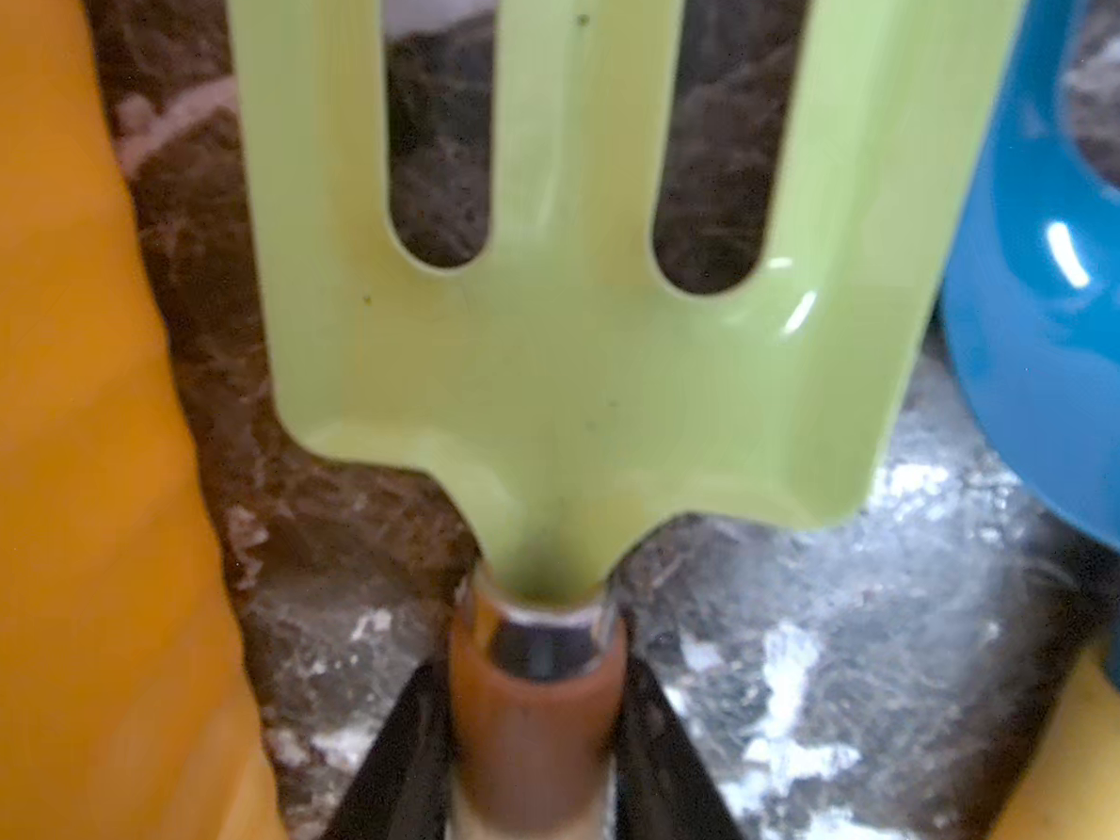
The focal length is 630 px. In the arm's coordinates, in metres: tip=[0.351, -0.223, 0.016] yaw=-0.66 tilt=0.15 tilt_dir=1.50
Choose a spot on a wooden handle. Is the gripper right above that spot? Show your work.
Wooden handle: pixel (530, 732)
Going straight down, the gripper lands at: (532, 694)
Error right in the image ≈ 0.001 m
Error up in the image ≈ 0.013 m, after correcting for the viewing angle (in raw pixels, the point is below the landing spot)
Image right, in the arm's axes = (cos(yaw), sin(yaw)) = (cos(-0.66), sin(-0.66)) = (0.790, -0.613)
Image up, in the arm's axes = (-sin(yaw), cos(yaw)) = (0.613, 0.790)
Move = error right · image right + error up · image up = 0.001 · (0.790, -0.613) + 0.013 · (0.613, 0.790) = (0.009, 0.010) m
Goal = tip + move = (0.351, -0.223) + (0.009, 0.010) = (0.360, -0.213) m
Distance to move = √(0.009² + 0.010²) = 0.013 m
Lined up (within 0.02 m)? 0.013 < 0.02, so yes
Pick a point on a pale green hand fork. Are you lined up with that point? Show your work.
Pale green hand fork: pixel (599, 402)
Going straight down, the gripper lands at: (532, 694)
Error right in the image ≈ 0.009 m
Error up in the image ≈ 0.047 m
Image right, in the arm's axes = (cos(yaw), sin(yaw)) = (cos(-0.66), sin(-0.66)) = (0.790, -0.613)
Image up, in the arm's axes = (-sin(yaw), cos(yaw)) = (0.613, 0.790)
Move = error right · image right + error up · image up = 0.009 · (0.790, -0.613) + 0.047 · (0.613, 0.790) = (0.036, 0.032) m
Goal = tip + move = (0.351, -0.223) + (0.036, 0.032) = (0.387, -0.191) m
Distance to move = √(0.036² + 0.032²) = 0.048 m
Lined up (within 0.02 m)? 0.048 ≥ 0.02, so no
